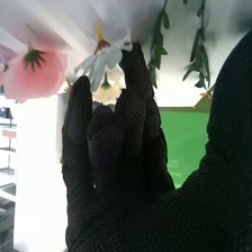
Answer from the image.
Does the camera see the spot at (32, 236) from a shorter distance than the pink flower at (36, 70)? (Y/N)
N
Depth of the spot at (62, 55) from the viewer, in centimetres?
12.4 centimetres, roughly.
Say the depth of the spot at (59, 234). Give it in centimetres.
I'd estimate 274.1 centimetres.
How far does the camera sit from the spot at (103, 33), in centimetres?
It's roughly 10.3 centimetres from the lens.
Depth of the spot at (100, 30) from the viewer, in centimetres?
Roughly 10.2 centimetres.
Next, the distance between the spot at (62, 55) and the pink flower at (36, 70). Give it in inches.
It's about 0.9 inches.
